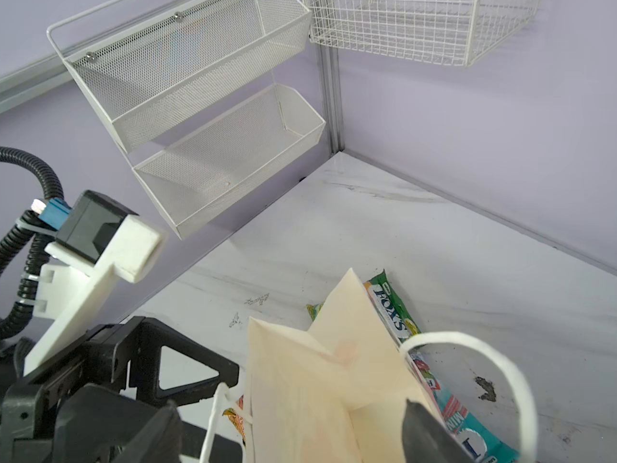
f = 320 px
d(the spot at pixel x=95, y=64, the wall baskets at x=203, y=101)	15.8 cm
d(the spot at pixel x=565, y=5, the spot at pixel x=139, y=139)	55.7 cm
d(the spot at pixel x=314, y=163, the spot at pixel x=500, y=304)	51.1 cm
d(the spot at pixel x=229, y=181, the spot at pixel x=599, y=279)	63.4 cm
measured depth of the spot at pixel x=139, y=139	41.1 cm
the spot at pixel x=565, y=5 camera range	42.3 cm
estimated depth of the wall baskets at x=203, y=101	44.7 cm
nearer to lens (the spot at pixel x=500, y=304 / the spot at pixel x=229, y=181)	The spot at pixel x=500, y=304
